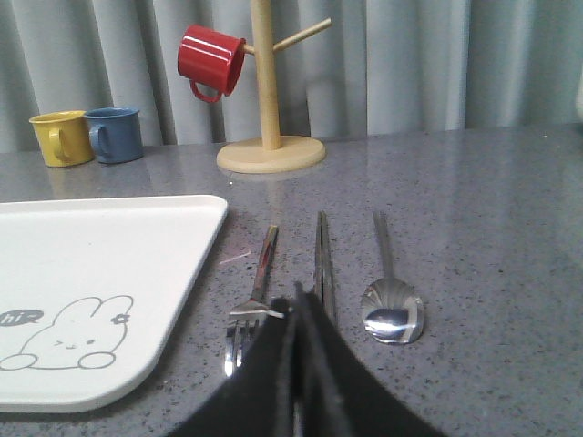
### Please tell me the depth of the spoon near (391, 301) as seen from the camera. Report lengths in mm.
278 mm

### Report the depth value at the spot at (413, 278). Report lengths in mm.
311 mm

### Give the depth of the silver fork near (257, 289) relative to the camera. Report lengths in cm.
30.9 cm

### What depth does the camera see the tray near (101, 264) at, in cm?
36.1 cm

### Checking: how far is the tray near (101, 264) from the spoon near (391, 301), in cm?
22.9 cm

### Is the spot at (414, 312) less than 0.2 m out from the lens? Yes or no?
no

